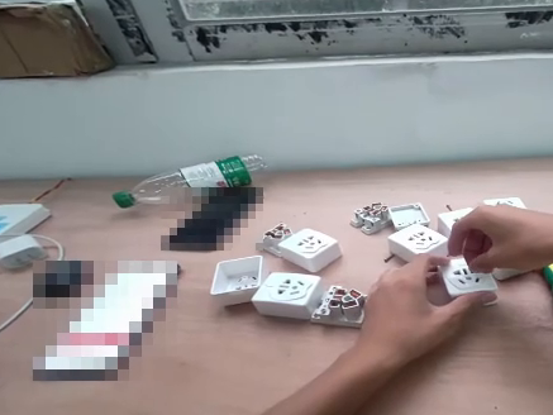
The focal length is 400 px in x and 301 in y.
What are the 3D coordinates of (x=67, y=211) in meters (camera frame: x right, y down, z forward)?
(-0.313, 0.007, 0.758)

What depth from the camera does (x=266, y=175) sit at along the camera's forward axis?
755 mm

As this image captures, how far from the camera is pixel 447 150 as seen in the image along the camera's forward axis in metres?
0.649

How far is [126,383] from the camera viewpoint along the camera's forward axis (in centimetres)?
40.2

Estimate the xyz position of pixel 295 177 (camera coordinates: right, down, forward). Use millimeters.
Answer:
(40, -71, 724)

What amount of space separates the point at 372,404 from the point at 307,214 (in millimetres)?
341

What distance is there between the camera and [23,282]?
0.582 meters

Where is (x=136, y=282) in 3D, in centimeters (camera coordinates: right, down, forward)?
(-14.2, 10.7, 49.4)

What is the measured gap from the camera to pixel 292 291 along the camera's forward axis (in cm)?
40.9

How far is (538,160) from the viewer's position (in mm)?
601

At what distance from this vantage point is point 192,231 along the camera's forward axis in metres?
0.620

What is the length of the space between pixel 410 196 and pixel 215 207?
0.299 metres

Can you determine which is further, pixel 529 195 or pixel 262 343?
pixel 529 195

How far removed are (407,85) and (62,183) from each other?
0.654 metres

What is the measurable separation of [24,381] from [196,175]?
0.373m

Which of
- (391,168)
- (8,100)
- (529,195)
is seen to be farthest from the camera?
(8,100)

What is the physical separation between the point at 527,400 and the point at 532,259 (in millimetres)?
145

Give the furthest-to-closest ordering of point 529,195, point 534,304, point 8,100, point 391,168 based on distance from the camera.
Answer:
point 8,100
point 391,168
point 529,195
point 534,304

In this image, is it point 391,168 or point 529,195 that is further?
point 391,168

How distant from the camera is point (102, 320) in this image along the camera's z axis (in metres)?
0.476

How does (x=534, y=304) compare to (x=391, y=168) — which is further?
(x=391, y=168)

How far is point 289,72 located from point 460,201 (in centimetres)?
37.3

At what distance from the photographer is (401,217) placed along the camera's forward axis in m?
0.481
